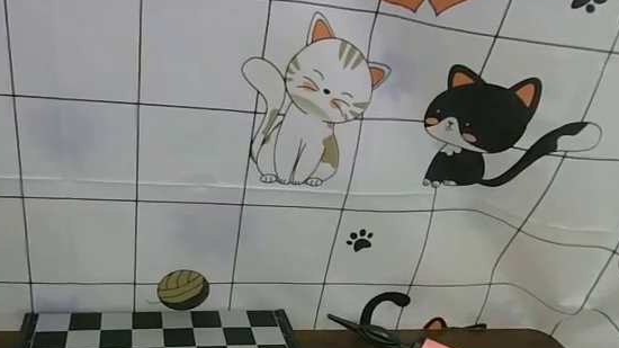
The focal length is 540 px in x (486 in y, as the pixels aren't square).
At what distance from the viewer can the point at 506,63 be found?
0.576m

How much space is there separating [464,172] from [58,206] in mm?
466

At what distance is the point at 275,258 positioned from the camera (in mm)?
651

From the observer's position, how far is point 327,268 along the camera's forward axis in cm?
67.9

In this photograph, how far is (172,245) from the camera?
0.610 meters

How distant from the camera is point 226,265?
637 millimetres

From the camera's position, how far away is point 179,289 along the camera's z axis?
0.633m

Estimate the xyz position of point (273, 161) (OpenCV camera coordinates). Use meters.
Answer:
(-0.040, -0.014, 0.598)

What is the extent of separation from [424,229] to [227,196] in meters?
0.257

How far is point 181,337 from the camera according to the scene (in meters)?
0.594

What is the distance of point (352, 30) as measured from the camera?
0.577 meters

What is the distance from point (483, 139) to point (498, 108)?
4.4cm

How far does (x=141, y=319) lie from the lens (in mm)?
612

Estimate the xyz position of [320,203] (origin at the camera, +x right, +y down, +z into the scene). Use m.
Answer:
(0.011, 0.039, 0.636)

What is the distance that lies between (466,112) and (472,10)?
117mm

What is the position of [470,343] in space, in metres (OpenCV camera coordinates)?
(0.218, 0.257, 0.748)
